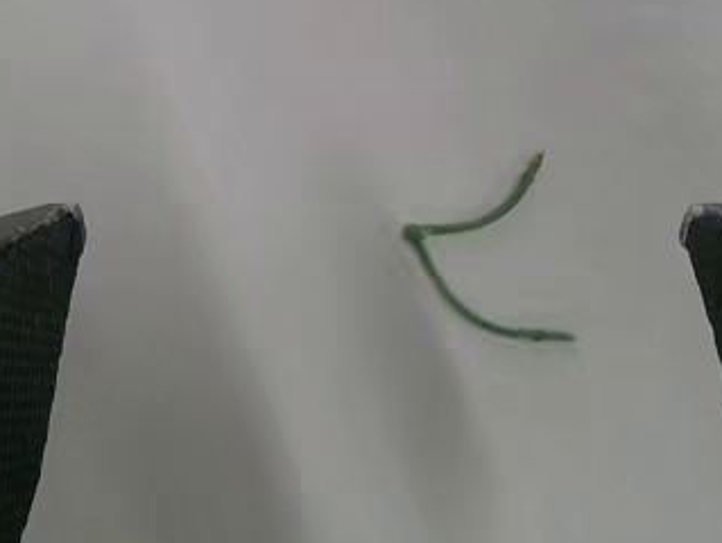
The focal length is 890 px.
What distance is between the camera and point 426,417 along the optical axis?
194 mm

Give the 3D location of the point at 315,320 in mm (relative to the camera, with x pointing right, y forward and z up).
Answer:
(-10, 191, -10)

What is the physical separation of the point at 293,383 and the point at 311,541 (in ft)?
0.10

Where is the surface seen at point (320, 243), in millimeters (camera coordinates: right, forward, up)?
(-9, 199, 7)

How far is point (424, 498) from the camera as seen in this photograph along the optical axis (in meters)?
0.19

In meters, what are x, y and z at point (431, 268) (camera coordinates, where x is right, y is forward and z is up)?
(0.016, 0.209, 0.001)

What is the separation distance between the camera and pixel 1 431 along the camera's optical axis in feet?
0.25

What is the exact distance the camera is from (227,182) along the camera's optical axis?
19.4cm

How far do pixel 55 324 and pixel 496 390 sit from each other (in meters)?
0.13

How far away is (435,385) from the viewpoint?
0.648 ft

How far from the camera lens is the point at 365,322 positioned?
7.73 inches

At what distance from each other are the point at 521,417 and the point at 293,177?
7.3 cm

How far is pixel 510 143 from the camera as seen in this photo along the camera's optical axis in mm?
232

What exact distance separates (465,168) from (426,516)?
0.276 ft

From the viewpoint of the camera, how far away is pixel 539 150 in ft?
0.77

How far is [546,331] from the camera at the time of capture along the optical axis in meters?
0.21
